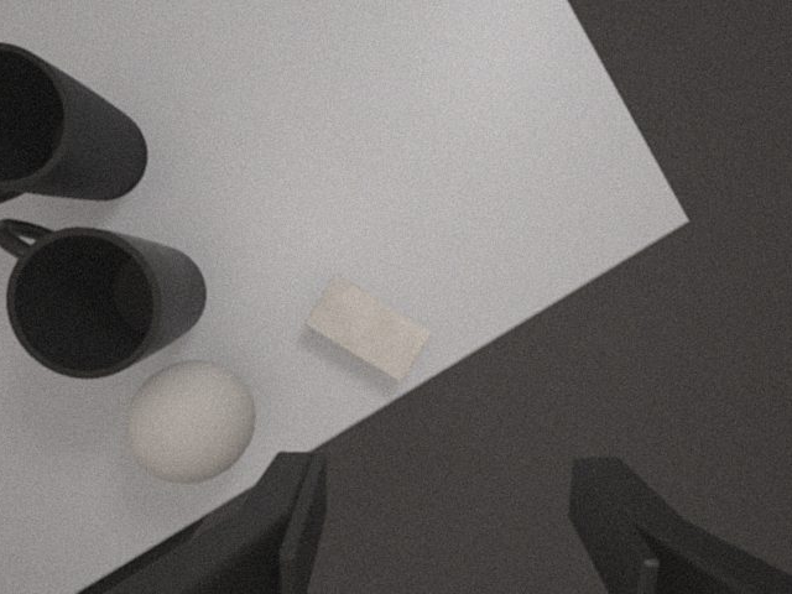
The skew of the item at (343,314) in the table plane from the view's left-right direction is 32°.
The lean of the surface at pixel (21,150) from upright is 3°.
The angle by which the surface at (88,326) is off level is 85°.
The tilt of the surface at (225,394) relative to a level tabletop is 64°.
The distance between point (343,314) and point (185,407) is 0.11 meters.
